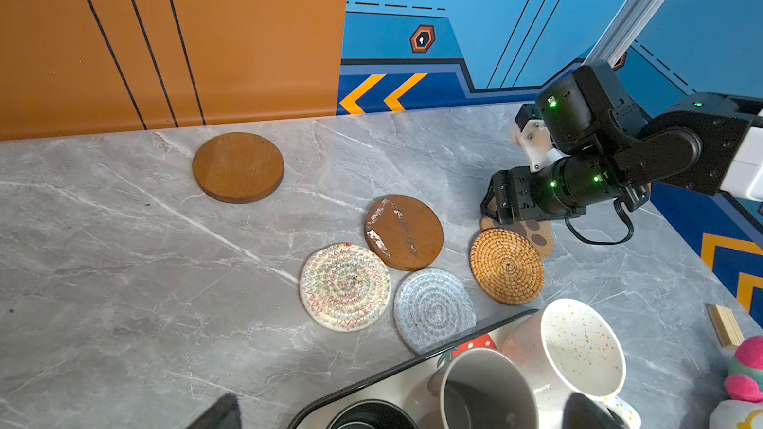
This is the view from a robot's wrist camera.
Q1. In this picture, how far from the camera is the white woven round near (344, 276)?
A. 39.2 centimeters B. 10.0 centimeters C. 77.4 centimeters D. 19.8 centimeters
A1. A

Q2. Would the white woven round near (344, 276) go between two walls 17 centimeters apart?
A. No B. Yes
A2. B

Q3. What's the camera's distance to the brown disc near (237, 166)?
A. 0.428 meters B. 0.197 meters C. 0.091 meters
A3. A

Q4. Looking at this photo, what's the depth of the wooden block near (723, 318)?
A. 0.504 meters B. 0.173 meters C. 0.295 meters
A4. A

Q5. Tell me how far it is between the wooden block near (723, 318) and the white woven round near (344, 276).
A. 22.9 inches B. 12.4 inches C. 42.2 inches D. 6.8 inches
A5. A

